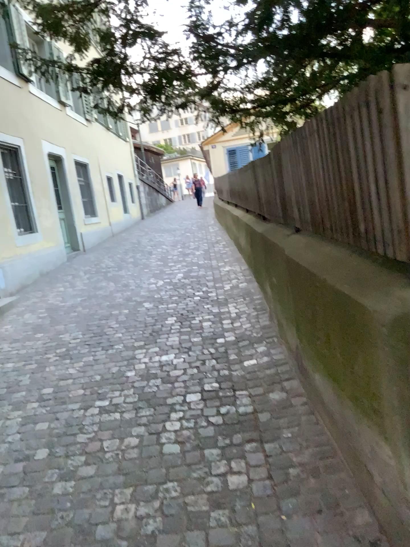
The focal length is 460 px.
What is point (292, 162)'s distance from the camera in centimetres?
284

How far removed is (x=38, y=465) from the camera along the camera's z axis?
7.82 feet

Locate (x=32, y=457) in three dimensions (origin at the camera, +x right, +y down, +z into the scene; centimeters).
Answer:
(-93, 103, 247)

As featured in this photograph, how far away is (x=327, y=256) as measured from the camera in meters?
2.22

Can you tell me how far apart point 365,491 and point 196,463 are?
0.80m

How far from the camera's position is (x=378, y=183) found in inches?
60.6

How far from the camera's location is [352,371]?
1.77 m

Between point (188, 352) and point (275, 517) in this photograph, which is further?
point (188, 352)

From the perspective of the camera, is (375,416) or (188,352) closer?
(375,416)

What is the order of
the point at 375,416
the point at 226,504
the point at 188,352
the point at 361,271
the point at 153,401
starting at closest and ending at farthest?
the point at 375,416
the point at 361,271
the point at 226,504
the point at 153,401
the point at 188,352

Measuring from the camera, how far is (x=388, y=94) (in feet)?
4.59

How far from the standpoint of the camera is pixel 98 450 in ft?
8.03

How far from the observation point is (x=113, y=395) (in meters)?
3.07

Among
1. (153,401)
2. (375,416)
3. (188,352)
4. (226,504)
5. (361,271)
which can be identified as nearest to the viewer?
(375,416)

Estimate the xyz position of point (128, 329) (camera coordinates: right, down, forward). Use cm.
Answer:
(-74, 60, 444)

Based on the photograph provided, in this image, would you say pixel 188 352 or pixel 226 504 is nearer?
pixel 226 504

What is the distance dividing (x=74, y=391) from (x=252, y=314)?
1.86 metres

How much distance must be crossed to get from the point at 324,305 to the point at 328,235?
0.52 metres

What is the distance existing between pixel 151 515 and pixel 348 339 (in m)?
1.11

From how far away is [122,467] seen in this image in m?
2.28

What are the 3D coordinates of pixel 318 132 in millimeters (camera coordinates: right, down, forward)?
(537, -635, 2143)

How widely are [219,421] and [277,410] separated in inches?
13.4

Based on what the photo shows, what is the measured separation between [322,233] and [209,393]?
126 cm
